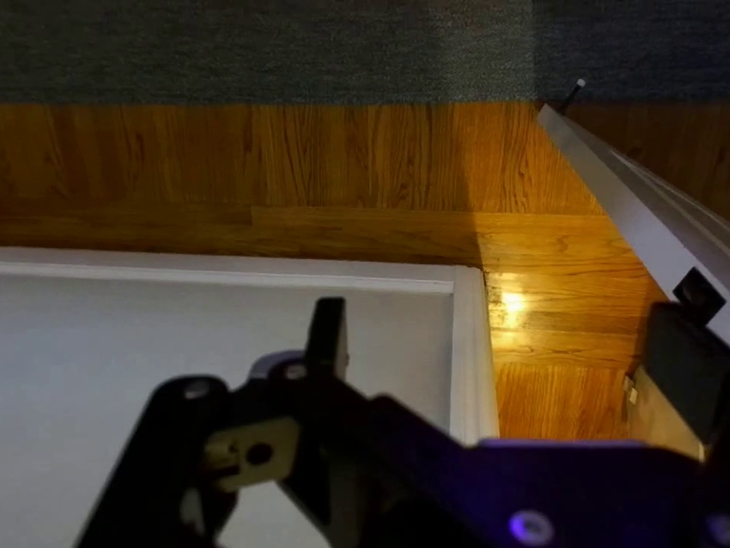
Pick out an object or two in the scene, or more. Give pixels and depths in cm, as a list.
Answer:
- door [612,183]: 62.4 cm
- grey rug [247,53]: 128.9 cm

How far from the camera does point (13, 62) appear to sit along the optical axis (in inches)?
55.32

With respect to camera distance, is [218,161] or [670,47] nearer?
[670,47]

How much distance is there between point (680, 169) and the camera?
4.051ft

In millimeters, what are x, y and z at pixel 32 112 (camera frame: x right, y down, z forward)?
(-832, -406, 1451)

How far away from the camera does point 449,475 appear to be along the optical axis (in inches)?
3.09

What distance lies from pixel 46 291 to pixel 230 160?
0.537 metres

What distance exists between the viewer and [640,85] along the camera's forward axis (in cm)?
116.5

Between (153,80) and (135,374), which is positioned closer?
(135,374)

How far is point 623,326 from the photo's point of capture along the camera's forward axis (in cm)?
140.5

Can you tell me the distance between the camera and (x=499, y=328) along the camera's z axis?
146.4cm

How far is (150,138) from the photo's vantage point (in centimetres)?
142.0

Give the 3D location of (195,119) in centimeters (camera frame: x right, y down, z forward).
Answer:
(-40.8, -37.3, 137.8)

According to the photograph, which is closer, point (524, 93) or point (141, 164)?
point (524, 93)

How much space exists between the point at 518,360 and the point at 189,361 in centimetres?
85.9

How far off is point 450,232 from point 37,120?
3.536ft

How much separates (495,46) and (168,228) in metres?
0.941

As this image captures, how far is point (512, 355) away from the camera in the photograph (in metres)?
1.488
